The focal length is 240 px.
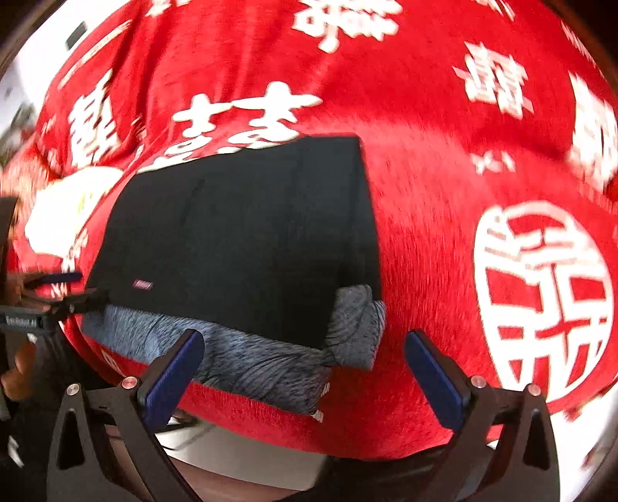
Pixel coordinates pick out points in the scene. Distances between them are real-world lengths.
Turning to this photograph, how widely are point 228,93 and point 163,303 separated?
459 millimetres

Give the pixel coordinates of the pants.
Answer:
[240, 239]

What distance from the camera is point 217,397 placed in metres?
0.184

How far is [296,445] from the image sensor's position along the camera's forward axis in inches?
7.14

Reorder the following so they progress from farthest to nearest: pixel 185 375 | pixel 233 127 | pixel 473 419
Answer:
pixel 233 127 → pixel 185 375 → pixel 473 419

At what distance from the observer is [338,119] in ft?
1.252

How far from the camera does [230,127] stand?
426 mm

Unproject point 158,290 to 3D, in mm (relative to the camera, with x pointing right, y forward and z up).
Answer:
(-110, 157, -20)

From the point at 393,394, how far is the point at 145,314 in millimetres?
200

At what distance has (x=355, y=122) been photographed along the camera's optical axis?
37.5 cm

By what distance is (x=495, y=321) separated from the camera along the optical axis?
0.530 feet

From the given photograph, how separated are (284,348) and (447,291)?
14.7cm

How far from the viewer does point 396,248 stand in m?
0.206

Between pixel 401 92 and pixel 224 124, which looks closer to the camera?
pixel 401 92

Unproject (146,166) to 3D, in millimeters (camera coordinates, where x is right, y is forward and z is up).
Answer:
(-359, 426, 223)

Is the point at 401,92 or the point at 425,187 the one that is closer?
the point at 425,187

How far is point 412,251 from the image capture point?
7.97 inches

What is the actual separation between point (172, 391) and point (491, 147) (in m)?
0.594
